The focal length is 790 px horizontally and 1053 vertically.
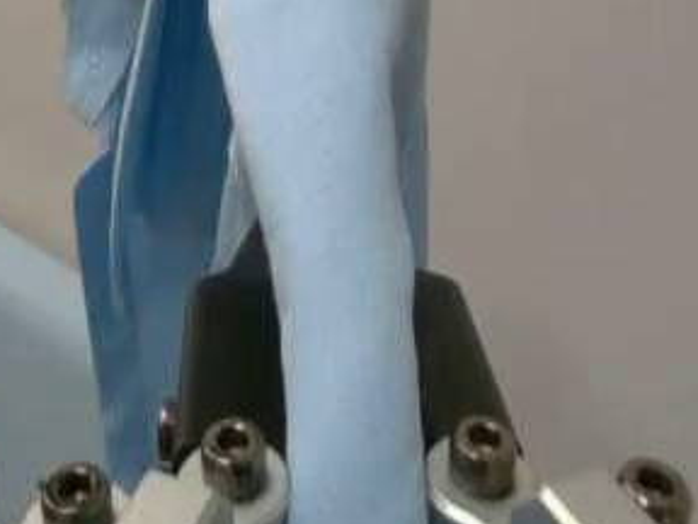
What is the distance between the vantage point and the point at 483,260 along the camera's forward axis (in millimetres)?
760

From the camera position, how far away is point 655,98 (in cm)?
66.0

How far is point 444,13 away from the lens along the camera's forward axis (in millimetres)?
741

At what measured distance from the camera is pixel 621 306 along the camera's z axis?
69.7 centimetres

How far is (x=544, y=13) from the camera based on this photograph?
2.286 ft

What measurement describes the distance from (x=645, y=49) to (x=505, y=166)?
5.31 inches

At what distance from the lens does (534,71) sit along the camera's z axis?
70.7 centimetres

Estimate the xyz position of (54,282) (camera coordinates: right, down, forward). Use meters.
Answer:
(-0.425, 0.022, 1.089)

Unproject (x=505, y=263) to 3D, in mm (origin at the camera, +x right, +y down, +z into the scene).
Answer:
(139, 1, 748)

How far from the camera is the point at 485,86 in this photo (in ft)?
2.41

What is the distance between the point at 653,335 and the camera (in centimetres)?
68.7

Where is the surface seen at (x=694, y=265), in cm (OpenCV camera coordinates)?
(26.7, 0.2, 66.2)

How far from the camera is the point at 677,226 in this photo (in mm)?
665
